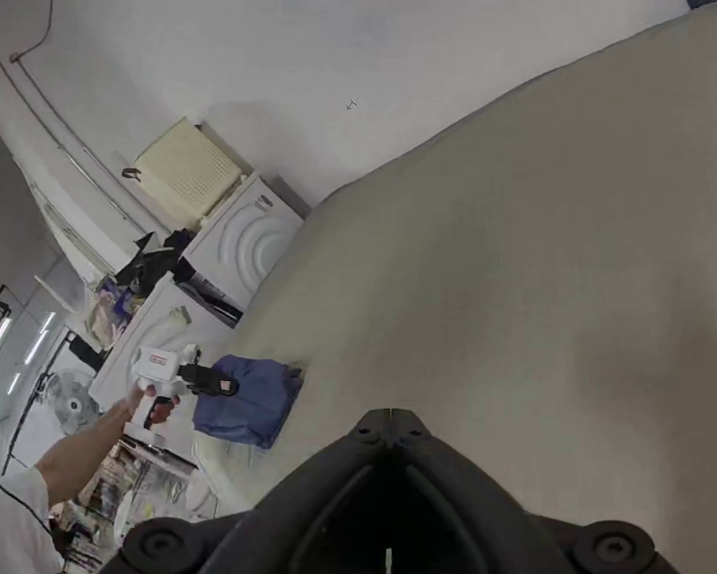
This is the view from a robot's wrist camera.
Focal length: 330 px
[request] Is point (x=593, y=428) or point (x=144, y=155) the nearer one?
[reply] point (x=593, y=428)
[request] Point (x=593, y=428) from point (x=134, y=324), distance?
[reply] 1297 mm
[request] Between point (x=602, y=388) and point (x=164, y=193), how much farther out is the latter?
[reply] 1137 mm
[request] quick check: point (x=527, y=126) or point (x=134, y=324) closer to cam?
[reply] point (x=527, y=126)
